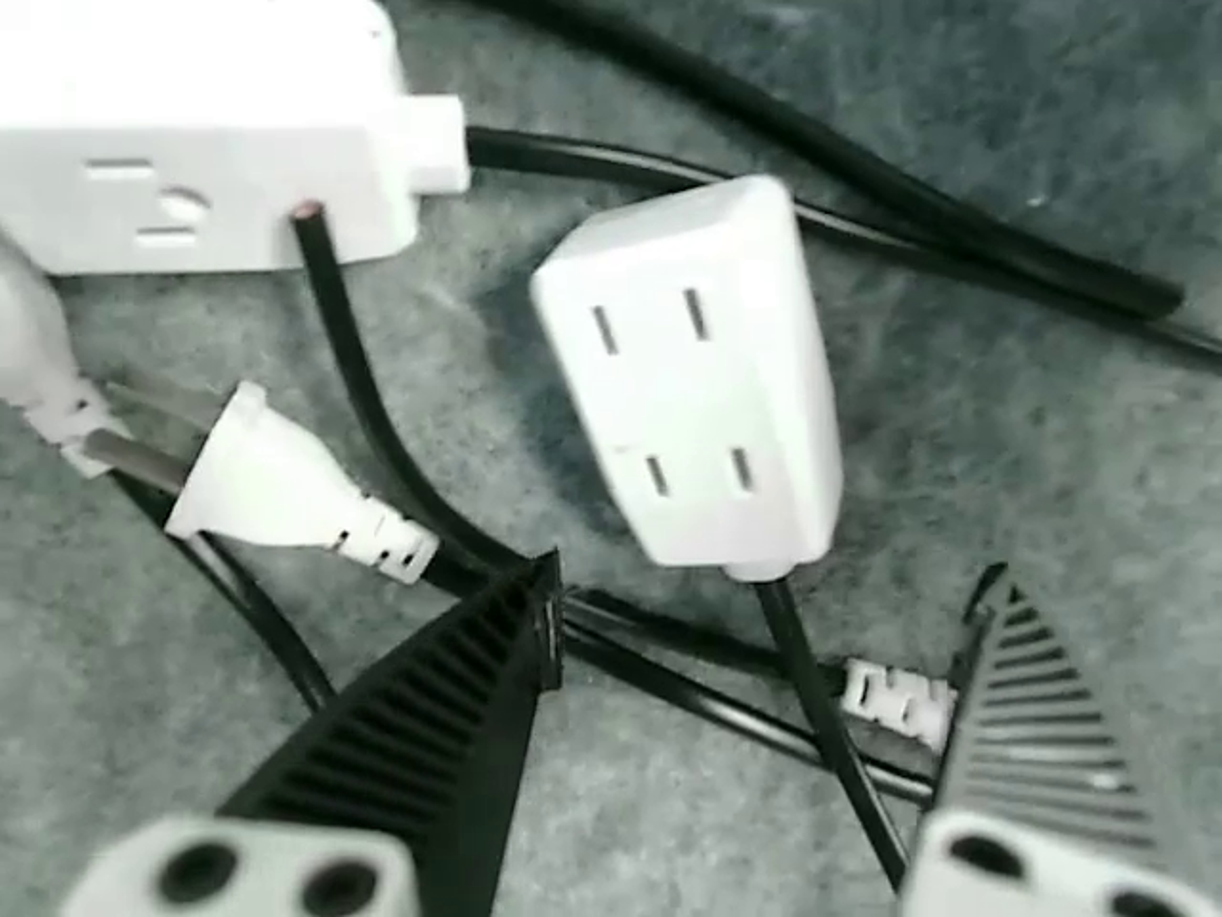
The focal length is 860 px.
Measured side to side, is the white outlet socket block larger than 9 cm?
no
Along its longest axis, how long is the white outlet socket block?
6.0 cm
Camera-to-loose white two-prong plug range?
13.2 cm
Tell me the distance between the loose white two-prong plug at pixel (270, 480) and the white outlet socket block at pixel (688, 373).
6.8 cm
